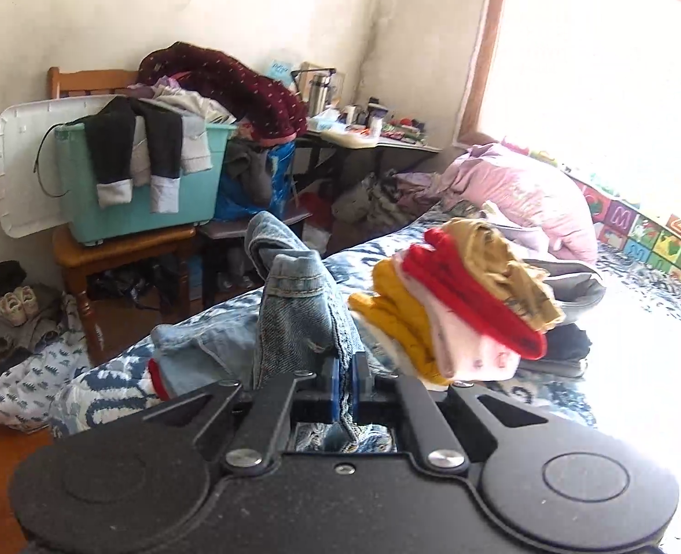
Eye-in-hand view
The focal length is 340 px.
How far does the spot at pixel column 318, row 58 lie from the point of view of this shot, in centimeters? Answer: 154.7 cm
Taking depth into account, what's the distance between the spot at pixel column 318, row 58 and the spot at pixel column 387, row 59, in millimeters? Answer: 507 mm
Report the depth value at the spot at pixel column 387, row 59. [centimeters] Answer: 179.3 cm
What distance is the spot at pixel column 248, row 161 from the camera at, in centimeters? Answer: 95.2 cm
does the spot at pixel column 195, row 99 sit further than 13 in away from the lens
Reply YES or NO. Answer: YES
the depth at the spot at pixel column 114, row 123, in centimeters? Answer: 56.1 cm
